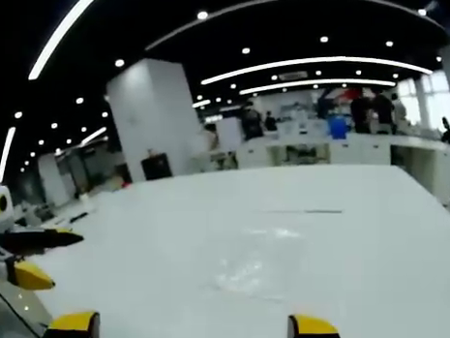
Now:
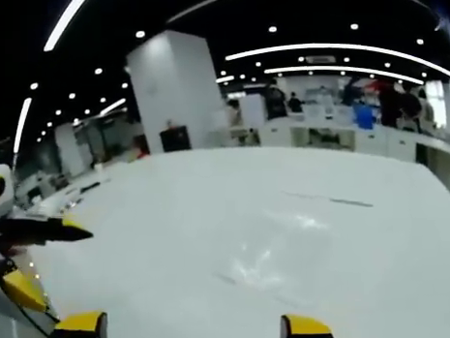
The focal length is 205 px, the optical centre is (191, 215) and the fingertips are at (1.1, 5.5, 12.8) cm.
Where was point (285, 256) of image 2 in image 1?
[266, 265]
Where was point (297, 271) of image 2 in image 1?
[278, 276]
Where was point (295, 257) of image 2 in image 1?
[276, 264]
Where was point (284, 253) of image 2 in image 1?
[265, 262]
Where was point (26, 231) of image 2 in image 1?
[26, 244]
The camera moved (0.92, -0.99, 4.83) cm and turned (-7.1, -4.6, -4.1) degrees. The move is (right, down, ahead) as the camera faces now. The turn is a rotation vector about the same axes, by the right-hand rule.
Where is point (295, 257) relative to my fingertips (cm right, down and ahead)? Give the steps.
Match in image 1: (276, 264)
Lens distortion: noticeable, but triangulation still works here
Without the rotation = (276, 264) rotated by (7.1, 4.6, 4.1) degrees = (291, 246)
Shift in y = 246 − 257 = -11 px
Pixels from centre = 246 − 215 = 31 px
Depth = (focal length × move down − pixels from centre × move ahead) ÷ shift = (205 × (-0.99) − 31 × 4.83) ÷ (-11) = (-202.95 − 149.73) ÷ (-11) = -352.68 ÷ (-11) = 32.1 cm
Right of the camera ≈ 18.1 cm
Down from the camera ≈ 7.3 cm
From the fingertips = (right, down, depth) − fingertips = (18.1, 7.3, 32.1) − (1.1, 5.5, 12.8) = (17.0, 1.8, 19.3) cm
Would the fingertips close on that exact spot? no
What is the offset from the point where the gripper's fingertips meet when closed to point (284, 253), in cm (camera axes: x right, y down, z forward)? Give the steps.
Match in image 1: (265, 262)
Lens distortion: small
Without the rotation = (265, 262) rotated by (7.1, 4.6, 4.1) degrees = (280, 243)
Shift in y = 243 − 253 = -10 px
Pixels from centre = 243 − 215 = 28 px
Depth = (focal length × move down − pixels from centre × move ahead) ÷ shift = (205 × (-0.99) − 28 × 4.83) ÷ (-10) = (-202.95 − 135.24) ÷ (-10) = -338.19 ÷ (-10) = 33.8 cm
Right of the camera ≈ 16.5 cm
Down from the camera ≈ 6.8 cm
From the fingertips = (right, down, depth) − fingertips = (16.5, 6.8, 33.8) − (1.1, 5.5, 12.8) = (15.4, 1.3, 21.0) cm
Would the fingertips close on that exact spot? no
